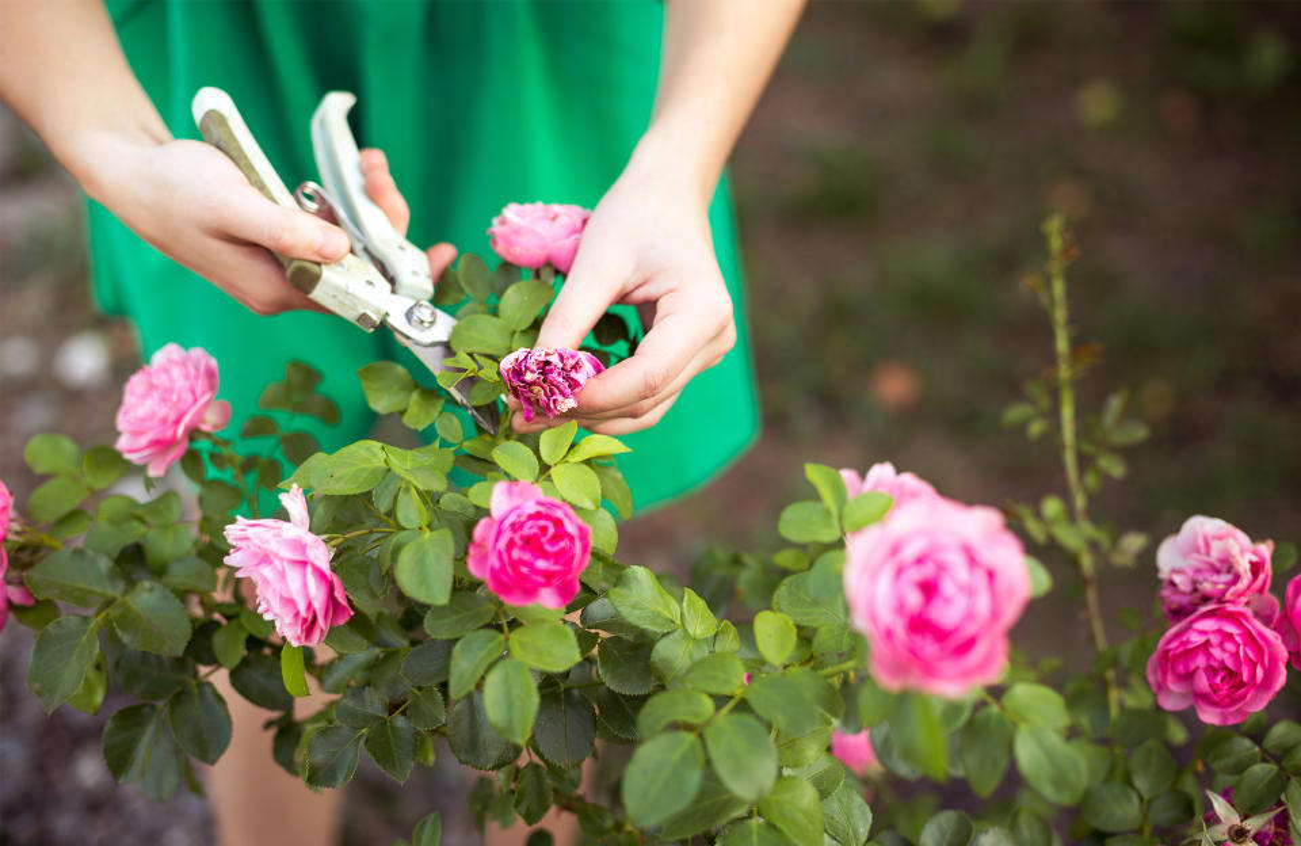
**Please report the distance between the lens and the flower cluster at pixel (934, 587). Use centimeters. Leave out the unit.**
43.6

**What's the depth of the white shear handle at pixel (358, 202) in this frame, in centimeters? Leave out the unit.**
66.6

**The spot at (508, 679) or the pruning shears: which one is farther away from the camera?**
pruning shears

